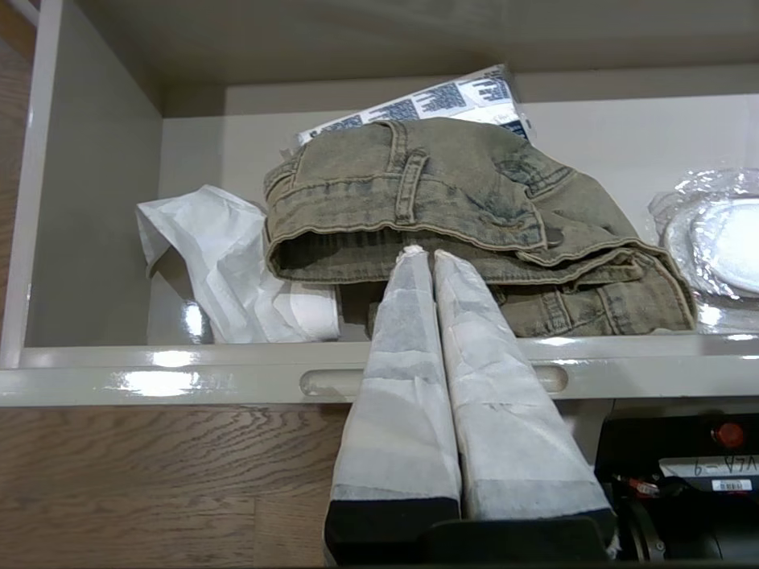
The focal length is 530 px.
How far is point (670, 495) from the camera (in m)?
0.573
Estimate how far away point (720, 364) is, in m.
0.246
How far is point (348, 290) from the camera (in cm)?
43.0
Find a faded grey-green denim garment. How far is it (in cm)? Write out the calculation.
Position in the image: (447, 193)
Opposite edges: (269, 173), (681, 273)
Span in the image = √((681 - 269)² + (273 - 173)²) = 424 px
Actual span ≈ 28.0 cm
Distance from the camera = focal length × actual span / span in the image = 530 × 28.0 / 424 = 35.0 cm
